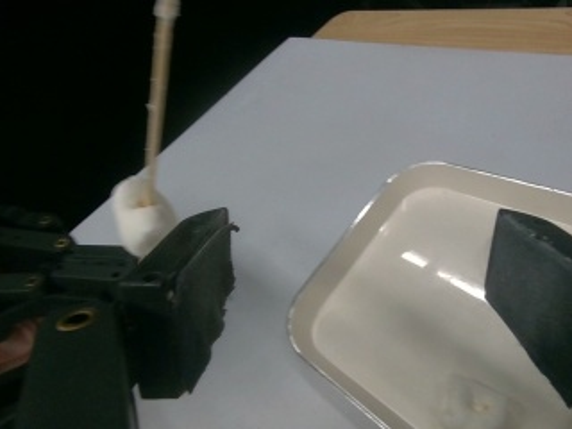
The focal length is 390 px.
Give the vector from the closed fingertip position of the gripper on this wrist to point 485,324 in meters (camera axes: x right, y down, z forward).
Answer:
(0.082, 0.049, 0.077)

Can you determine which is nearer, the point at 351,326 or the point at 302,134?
the point at 351,326

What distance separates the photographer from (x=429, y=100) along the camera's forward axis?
1.047ft

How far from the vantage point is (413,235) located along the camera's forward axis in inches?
9.53

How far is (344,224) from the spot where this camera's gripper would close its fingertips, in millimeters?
170

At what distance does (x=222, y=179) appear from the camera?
0.392m

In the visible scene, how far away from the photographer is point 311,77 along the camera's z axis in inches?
17.34

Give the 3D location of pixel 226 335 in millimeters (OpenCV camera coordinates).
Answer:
(-40, 82, 267)

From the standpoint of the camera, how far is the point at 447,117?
0.974ft

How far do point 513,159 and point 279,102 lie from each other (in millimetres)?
265

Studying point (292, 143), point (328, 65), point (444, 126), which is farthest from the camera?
point (328, 65)

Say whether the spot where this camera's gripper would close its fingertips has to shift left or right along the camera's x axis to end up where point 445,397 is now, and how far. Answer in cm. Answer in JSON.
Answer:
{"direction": "right", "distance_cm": 5.7}

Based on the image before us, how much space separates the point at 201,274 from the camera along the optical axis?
0.080m

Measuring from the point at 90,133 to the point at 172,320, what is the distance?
85.9cm

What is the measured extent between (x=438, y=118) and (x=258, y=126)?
198mm

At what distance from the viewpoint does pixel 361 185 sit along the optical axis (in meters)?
0.296

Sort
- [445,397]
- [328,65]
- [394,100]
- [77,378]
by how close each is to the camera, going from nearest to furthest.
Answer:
[77,378] < [445,397] < [394,100] < [328,65]

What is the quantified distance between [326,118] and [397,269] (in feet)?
0.628

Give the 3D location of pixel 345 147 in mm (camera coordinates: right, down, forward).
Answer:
(52, -58, 332)

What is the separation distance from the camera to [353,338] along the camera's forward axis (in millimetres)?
219

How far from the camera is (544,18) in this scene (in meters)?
0.346

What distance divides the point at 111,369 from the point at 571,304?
8.4 centimetres

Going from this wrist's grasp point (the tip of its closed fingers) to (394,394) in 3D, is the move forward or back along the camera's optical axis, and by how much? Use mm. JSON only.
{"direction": "forward", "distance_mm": 79}

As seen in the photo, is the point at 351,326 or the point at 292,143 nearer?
the point at 351,326

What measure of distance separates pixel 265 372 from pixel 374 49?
0.348 meters

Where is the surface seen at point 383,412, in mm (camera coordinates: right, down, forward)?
(47, 96, 184)

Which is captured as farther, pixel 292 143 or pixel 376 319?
pixel 292 143
